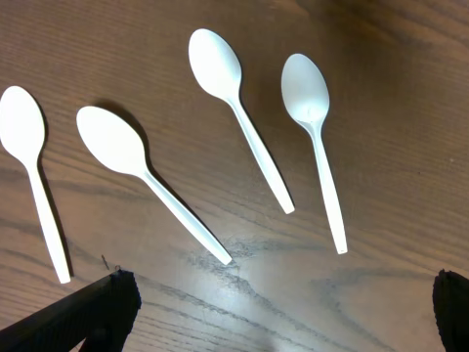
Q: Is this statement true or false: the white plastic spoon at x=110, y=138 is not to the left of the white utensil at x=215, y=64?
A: False.
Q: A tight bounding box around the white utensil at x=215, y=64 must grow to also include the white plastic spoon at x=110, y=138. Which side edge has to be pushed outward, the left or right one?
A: Left.
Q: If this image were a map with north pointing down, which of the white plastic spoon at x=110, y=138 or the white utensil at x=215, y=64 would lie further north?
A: The white plastic spoon.
